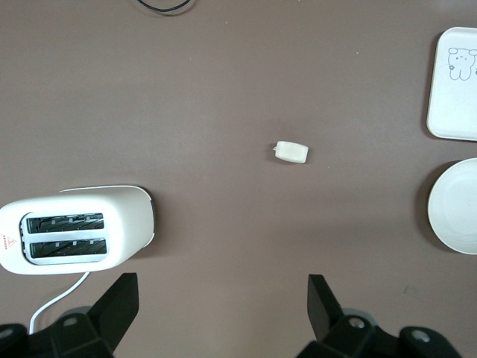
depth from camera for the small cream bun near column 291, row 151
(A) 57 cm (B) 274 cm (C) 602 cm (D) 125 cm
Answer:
A
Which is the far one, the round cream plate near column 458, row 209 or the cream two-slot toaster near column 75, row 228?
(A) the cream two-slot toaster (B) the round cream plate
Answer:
B
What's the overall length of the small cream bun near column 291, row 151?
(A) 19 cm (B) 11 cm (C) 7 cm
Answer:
C
